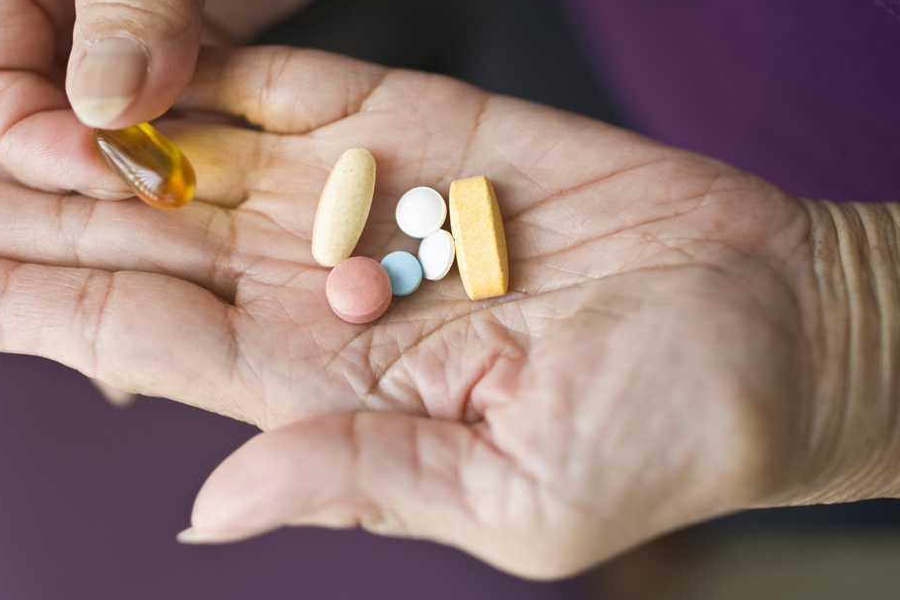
For the amber gel capsule at (148, 165), the width is 1 cm.
The longest side of the pill at (479, 237) is approximately 2 cm.
The estimated depth of the amber gel capsule at (148, 165) from the camera is 15 cm.
The distance from the camera to the pill at (479, 237) is 15 cm.
